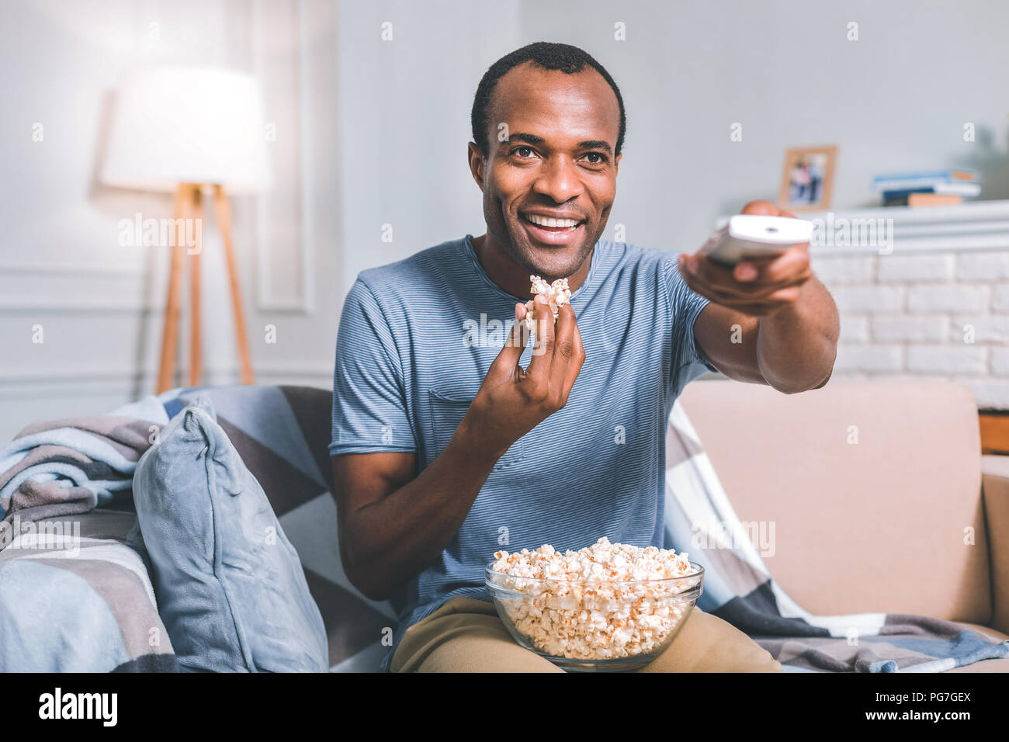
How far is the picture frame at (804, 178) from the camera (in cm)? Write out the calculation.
Opposite edges: (808, 146), (808, 211)
Real span ≈ 19.5 cm
Span in pixels = 211 - 146 = 65 px
Focal length ≈ 880 px
Distance from the camera = focal length × real span / span in pixels = 880 × 19.5 / 65 = 264.0 cm
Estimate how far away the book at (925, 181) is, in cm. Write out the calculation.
Opposite edges: (871, 182), (977, 176)
Real span ≈ 28.2 cm
Span in pixels = √((977 - 871)² + (182 - 176)²) = 106 px
Distance from the camera = focal length × real span / span in pixels = 880 × 28.2 / 106 = 234.1 cm
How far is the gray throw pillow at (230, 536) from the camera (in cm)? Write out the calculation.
Opposite edges: (185, 406), (284, 673)
Real span ≈ 31.4 cm
Span in pixels = √((284 - 185)² + (673 - 406)²) = 285 px
Distance from the camera = focal length × real span / span in pixels = 880 × 31.4 / 285 = 97.0 cm
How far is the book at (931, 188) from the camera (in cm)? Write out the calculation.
Opposite edges: (881, 192), (980, 189)
Real span ≈ 26.0 cm
Span in pixels = √((980 - 881)² + (192 - 189)²) = 99 px
Distance from the camera = focal length × real span / span in pixels = 880 × 26.0 / 99 = 231.1 cm
